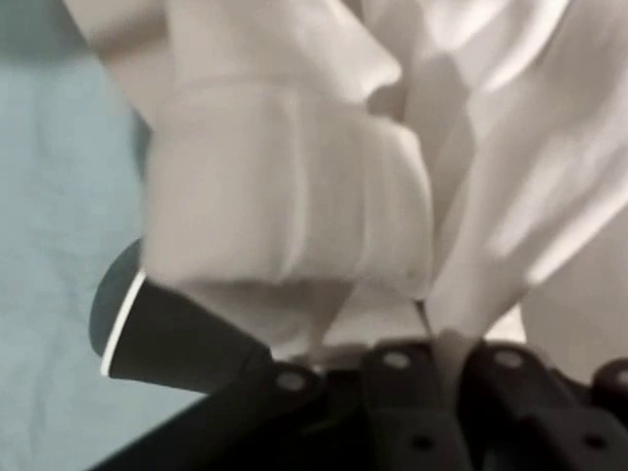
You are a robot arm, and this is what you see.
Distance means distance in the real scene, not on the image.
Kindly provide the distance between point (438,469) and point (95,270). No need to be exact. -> 35 centimeters or so.
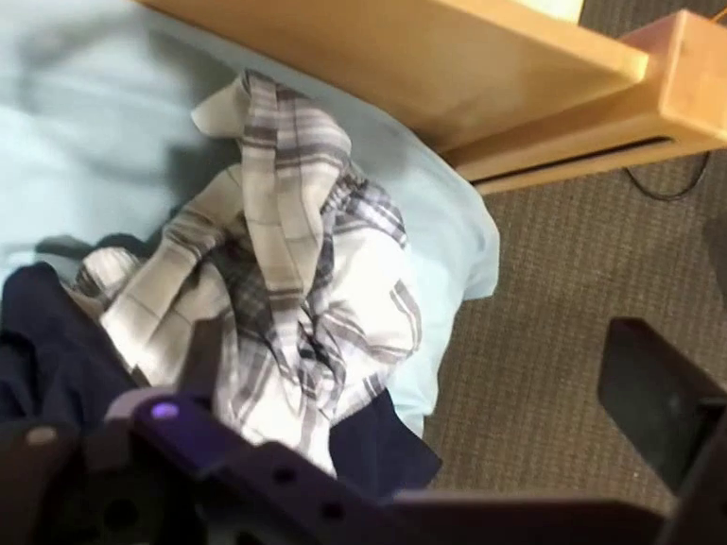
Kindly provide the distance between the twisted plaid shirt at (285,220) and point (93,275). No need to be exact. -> 14 centimeters or so.
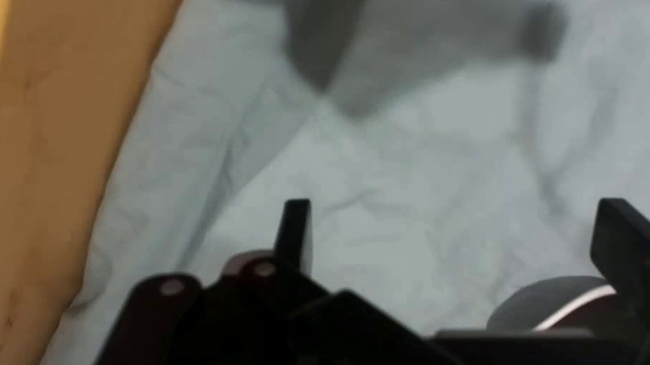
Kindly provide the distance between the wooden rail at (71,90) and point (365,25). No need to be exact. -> 18 centimeters or so.
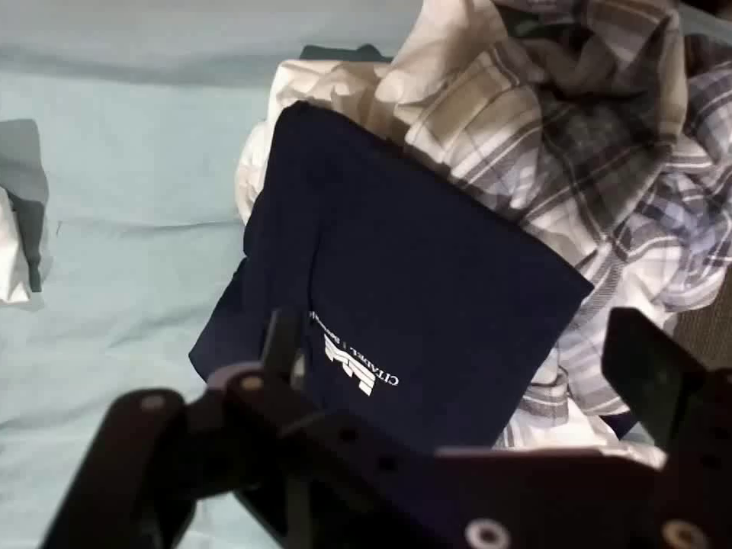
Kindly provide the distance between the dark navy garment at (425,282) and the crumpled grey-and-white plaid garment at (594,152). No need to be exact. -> 11 centimeters or so.
